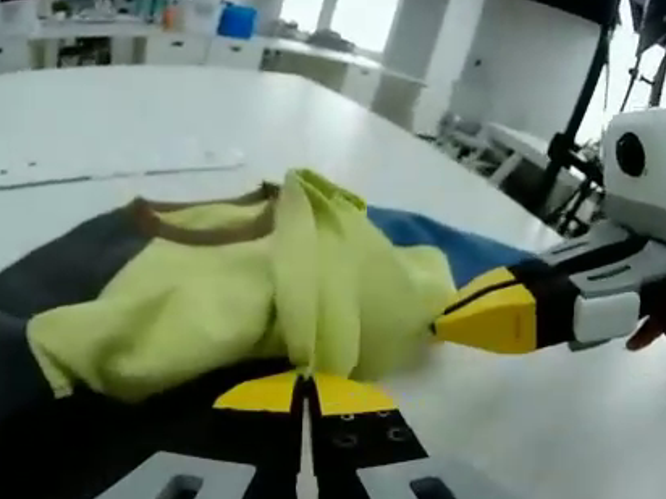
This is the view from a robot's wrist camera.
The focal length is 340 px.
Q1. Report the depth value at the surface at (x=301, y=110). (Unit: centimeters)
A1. Its depth is about 60.9 centimeters.

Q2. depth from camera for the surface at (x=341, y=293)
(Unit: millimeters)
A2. It's 152 millimeters away.

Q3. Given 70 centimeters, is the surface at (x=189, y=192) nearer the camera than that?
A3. yes

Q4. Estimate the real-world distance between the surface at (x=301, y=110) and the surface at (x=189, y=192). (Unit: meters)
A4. Around 0.398 meters.

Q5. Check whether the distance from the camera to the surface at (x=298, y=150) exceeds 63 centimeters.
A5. no

